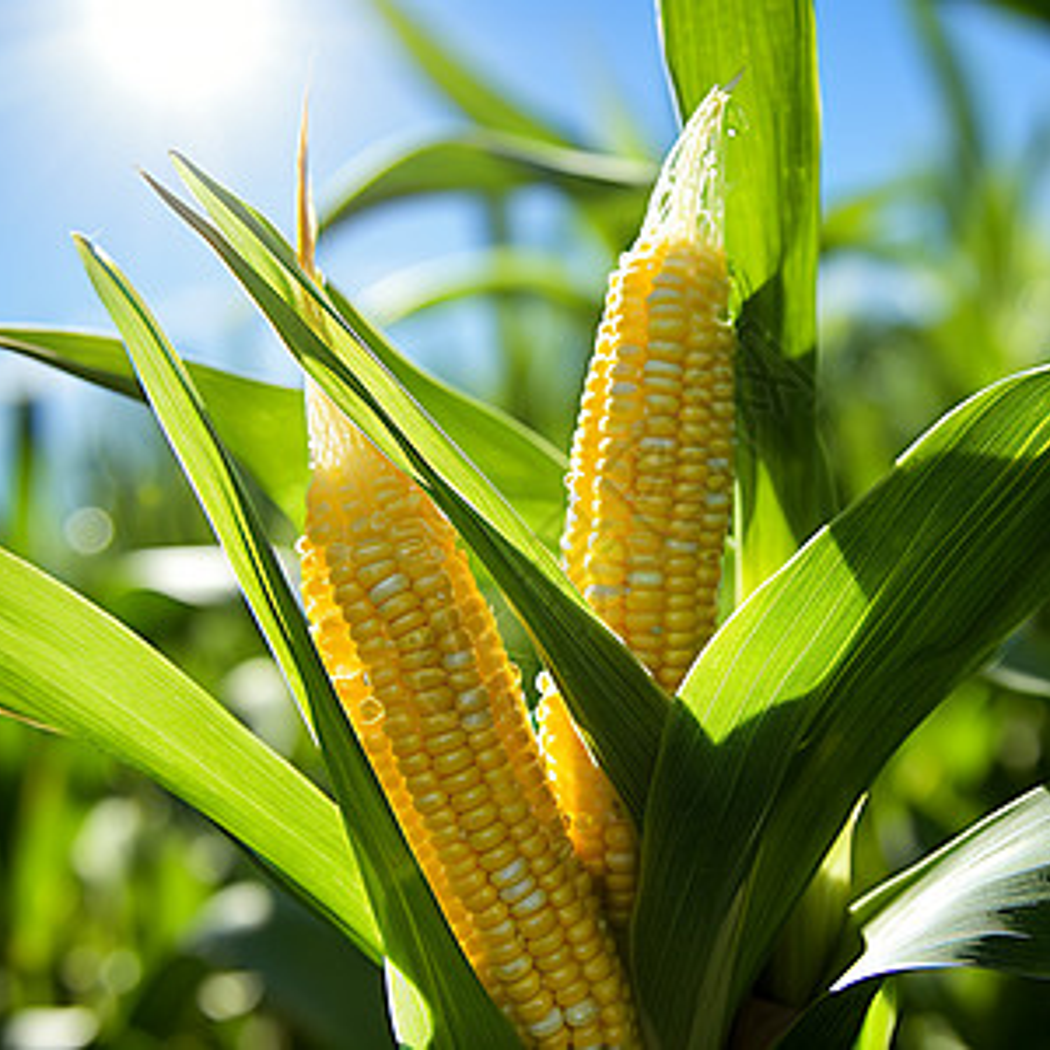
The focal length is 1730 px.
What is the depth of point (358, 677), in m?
0.393
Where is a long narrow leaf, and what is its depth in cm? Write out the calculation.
Pixel: (446, 477)
Edge pixels: (180, 162), (656, 750)
Size in the image = sqrt((656 - 180)**2 + (750 - 162)**2) = 757 px
Real size ~ 16.0 cm
Depth = focal length * real size / size in the image = 1730 * 16.0 / 757 = 36.6 cm
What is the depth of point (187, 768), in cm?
39.1
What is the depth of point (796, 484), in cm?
44.5
